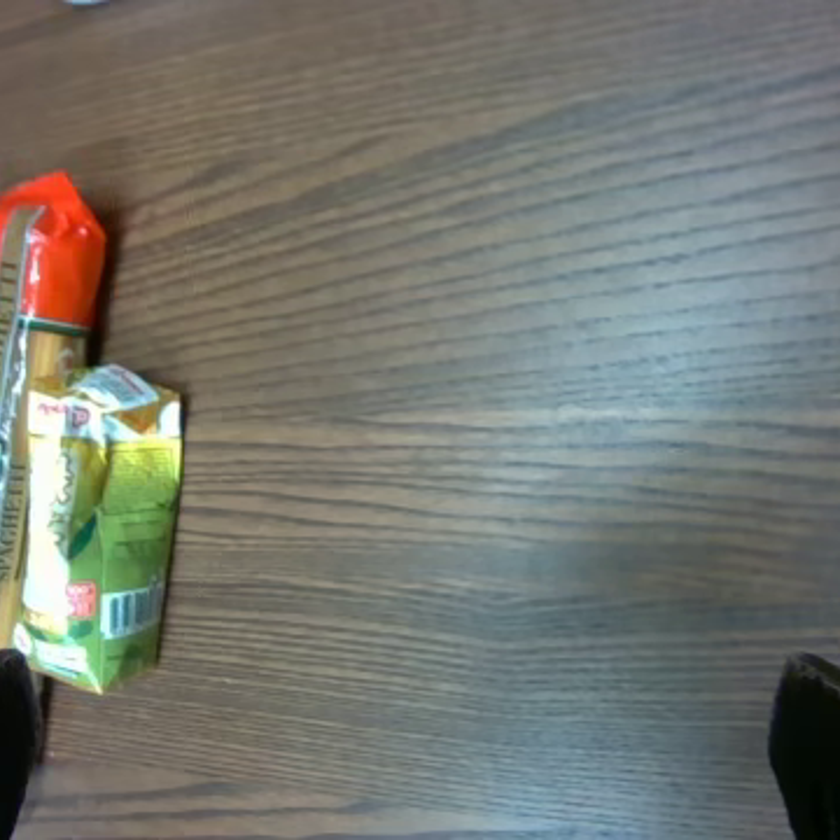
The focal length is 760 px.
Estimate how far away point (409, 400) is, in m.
0.316
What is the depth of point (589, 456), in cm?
29.1
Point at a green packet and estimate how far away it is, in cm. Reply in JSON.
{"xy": [106, 421], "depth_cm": 32.2}
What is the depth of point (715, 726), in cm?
27.5
